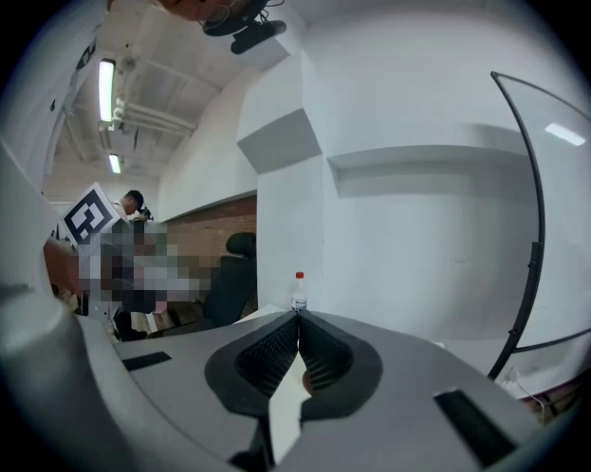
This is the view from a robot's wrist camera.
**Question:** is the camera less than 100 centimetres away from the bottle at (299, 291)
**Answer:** Yes.

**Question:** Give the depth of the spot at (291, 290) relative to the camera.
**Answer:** Roughly 64.1 centimetres from the viewpoint.

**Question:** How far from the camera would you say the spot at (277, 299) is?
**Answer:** The spot at (277, 299) sits about 69.5 centimetres away.

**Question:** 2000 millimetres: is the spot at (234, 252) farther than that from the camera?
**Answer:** No.

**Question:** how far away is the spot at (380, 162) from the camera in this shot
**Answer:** Around 53.3 centimetres.

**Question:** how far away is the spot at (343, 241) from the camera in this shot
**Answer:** Roughly 66.3 centimetres from the viewpoint.

